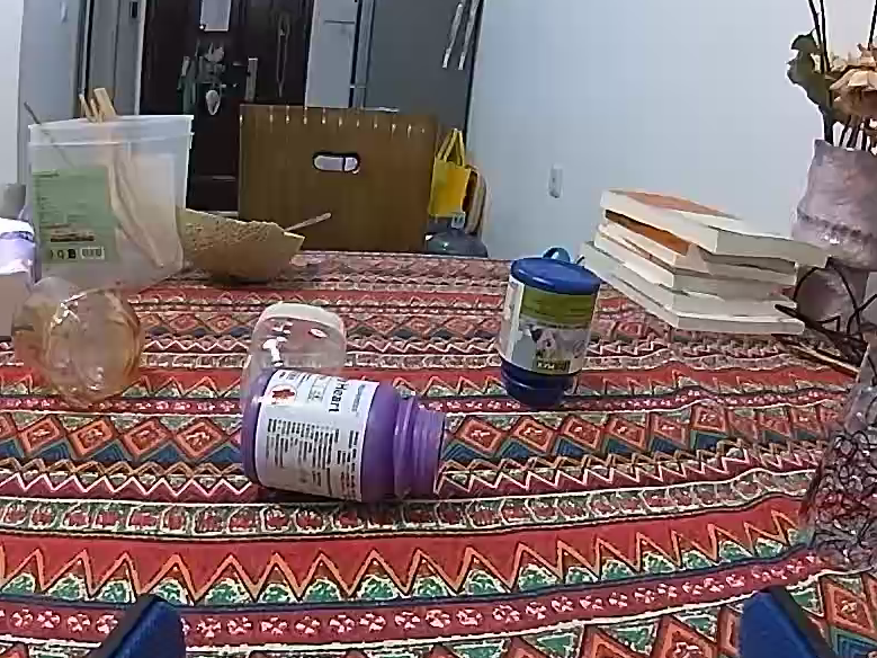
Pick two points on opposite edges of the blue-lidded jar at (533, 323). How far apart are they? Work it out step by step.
Physical size ≈ 6.0 cm
Endpoints: (502, 318), (589, 334)
Apparent size = √((589 - 502)² + (334 - 318)²) = 88 px
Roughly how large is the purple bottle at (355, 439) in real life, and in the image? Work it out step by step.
Physical size ≈ 9.9 cm
Endpoints: (241, 422), (439, 452)
Apparent size = √((439 - 241)² + (452 - 422)²) = 200 px
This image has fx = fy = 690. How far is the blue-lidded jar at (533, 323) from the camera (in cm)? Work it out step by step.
Distance = focal length × physical size / apparent size = 690 × 6.0 / 88 = 47.0 cm
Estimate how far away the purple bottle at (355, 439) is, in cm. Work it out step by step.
Distance = focal length × physical size / apparent size = 690 × 9.9 / 200 = 34.2 cm
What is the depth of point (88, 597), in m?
0.265
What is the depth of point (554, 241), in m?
2.153
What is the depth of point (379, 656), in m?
0.264
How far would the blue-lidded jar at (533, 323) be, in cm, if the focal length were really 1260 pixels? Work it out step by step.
Distance = focal length × physical size / apparent size = 1260 × 6.0 / 88 = 85.9 cm
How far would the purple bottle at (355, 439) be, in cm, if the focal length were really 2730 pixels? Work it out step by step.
Distance = focal length × physical size / apparent size = 2730 × 9.9 / 200 = 135.1 cm
